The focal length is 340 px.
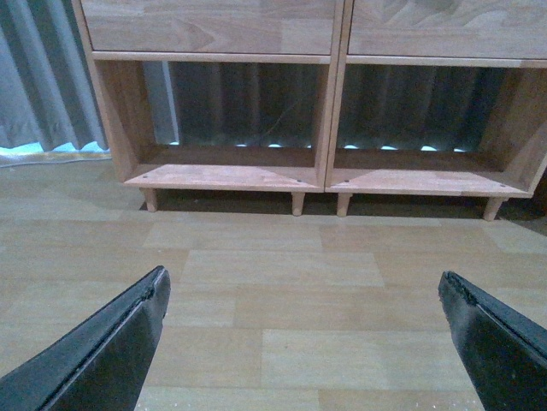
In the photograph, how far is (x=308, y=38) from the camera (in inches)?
31.11

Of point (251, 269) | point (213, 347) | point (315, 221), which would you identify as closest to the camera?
point (213, 347)

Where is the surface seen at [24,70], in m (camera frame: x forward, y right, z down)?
(1.202, -0.885, -0.496)

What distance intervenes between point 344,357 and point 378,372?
64 mm

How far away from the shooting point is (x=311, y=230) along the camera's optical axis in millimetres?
992

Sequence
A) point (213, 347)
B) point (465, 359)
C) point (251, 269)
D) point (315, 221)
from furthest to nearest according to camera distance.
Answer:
1. point (315, 221)
2. point (251, 269)
3. point (213, 347)
4. point (465, 359)

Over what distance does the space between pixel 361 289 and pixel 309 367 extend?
0.245 m

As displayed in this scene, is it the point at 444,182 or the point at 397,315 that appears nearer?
the point at 397,315

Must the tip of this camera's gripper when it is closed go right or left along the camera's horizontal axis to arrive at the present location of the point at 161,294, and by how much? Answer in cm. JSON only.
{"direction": "left", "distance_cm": 4.0}

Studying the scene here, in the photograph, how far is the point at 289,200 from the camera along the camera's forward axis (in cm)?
112.6

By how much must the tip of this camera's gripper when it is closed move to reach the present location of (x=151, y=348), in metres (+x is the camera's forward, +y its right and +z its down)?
(-0.013, -0.041, 0.015)

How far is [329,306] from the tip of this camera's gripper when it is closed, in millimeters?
694

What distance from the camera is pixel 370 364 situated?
0.640 m

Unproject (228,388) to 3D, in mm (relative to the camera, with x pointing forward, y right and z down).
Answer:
(595, -78, 312)

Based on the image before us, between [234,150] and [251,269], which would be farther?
[234,150]

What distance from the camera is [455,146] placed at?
1288 mm

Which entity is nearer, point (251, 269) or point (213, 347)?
point (213, 347)

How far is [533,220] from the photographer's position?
1.070m

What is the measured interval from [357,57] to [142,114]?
0.685 metres

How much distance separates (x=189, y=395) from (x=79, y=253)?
515mm

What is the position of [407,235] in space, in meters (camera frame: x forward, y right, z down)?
(0.984, 0.388, 0.071)

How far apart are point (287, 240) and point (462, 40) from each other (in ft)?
2.118

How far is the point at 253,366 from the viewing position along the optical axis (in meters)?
0.631

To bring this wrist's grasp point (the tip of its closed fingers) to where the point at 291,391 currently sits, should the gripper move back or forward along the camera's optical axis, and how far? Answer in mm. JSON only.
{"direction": "forward", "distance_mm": 493}

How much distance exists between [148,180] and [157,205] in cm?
8.6

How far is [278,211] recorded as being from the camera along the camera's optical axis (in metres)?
1.075

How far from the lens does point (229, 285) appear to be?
2.638 ft
